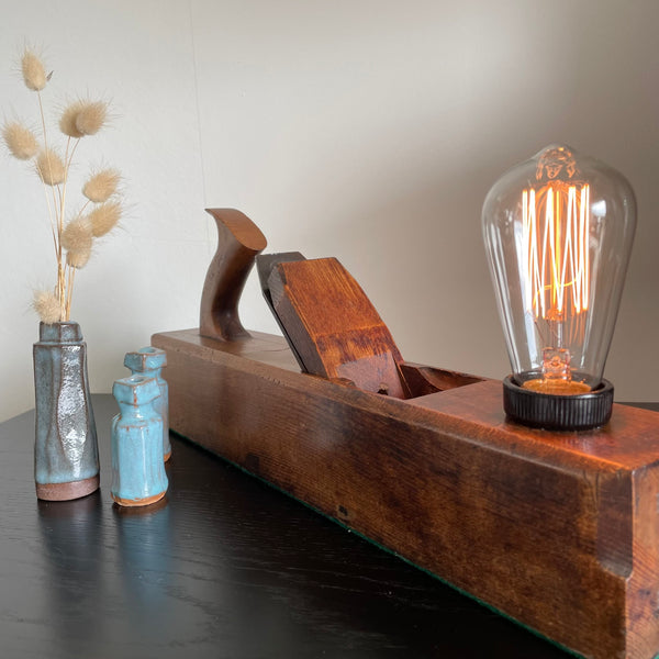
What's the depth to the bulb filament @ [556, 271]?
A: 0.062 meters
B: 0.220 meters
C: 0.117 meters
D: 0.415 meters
D
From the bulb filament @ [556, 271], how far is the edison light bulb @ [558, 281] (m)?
0.005 meters.
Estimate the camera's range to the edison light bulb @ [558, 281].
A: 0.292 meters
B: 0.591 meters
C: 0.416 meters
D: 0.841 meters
C
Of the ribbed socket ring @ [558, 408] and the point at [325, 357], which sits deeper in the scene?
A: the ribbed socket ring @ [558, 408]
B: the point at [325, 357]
B
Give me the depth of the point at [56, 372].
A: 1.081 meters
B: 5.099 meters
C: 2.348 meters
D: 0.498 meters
D
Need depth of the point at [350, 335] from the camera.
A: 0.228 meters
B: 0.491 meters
B
